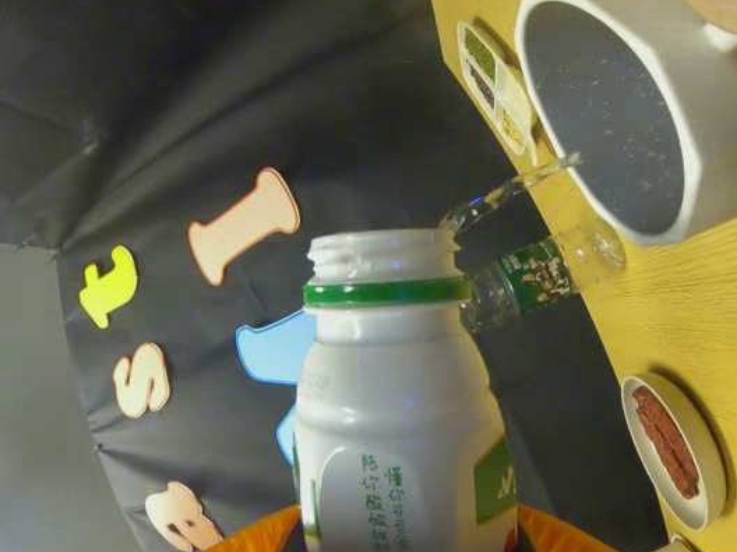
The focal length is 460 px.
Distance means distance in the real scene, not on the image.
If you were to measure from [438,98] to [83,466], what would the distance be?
1476 mm

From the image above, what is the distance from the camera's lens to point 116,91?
0.74 meters

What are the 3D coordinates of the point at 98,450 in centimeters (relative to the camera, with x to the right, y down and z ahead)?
(-80.1, 54.2, 106.6)

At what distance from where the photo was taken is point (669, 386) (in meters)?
0.28

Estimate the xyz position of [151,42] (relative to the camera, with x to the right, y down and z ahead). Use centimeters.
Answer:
(-40.7, -50.3, 66.8)

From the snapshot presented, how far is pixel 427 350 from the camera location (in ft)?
0.31

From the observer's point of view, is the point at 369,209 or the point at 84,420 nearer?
the point at 369,209

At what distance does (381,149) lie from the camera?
2.754ft

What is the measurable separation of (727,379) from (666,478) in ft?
0.59

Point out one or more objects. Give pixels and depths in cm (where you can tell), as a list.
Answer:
- white bottle (402,477): 8.4 cm
- green label (545,272): 34.2 cm
- small packet (496,82): 42.4 cm
- white cup (709,109)

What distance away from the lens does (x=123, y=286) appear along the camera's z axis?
1.07 meters

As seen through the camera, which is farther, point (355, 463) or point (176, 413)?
point (176, 413)

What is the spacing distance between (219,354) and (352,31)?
0.80 metres

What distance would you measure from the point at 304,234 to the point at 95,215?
0.65 m

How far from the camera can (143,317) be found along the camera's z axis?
1039mm

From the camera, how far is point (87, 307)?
1132 millimetres

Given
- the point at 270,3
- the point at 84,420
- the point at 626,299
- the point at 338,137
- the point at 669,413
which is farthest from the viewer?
the point at 84,420

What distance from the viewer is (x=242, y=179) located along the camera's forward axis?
950 mm
